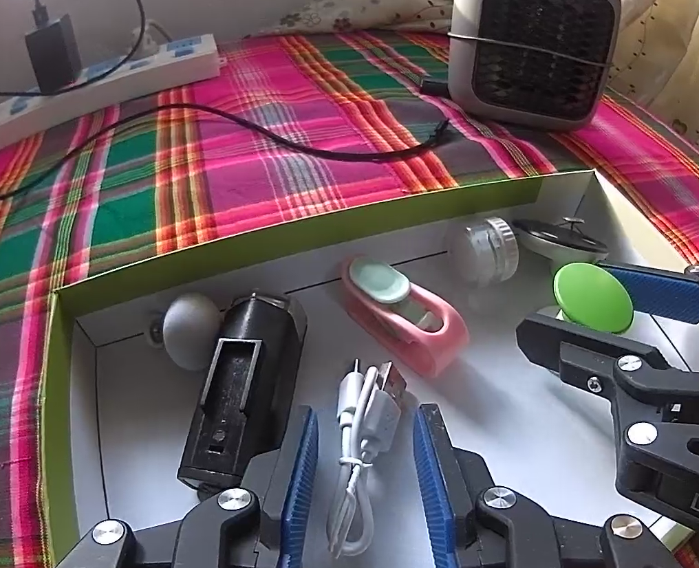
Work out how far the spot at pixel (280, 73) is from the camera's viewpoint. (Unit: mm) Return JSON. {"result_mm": 330}
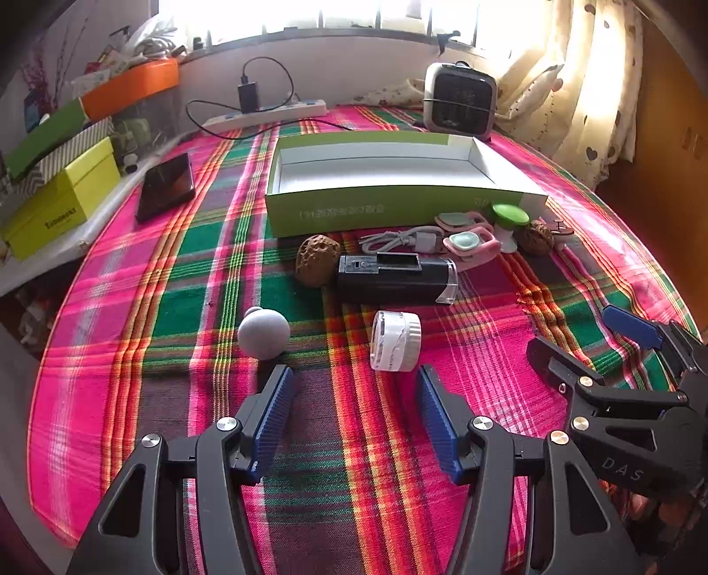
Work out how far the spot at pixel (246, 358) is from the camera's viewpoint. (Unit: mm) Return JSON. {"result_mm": 130}
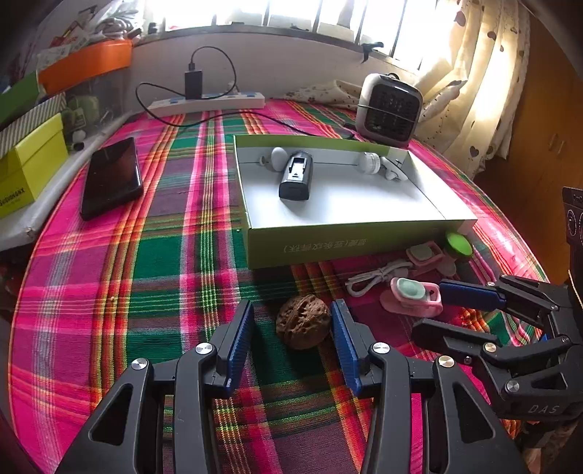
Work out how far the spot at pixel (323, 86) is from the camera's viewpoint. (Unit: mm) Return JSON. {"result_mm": 486}
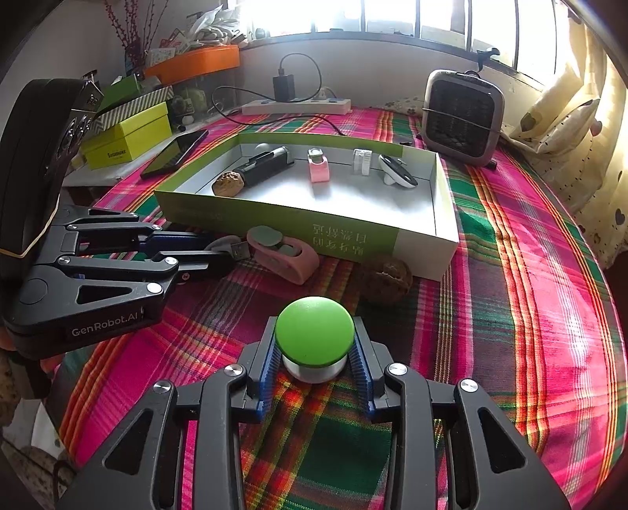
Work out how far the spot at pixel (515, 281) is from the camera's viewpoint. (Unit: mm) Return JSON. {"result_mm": 139}
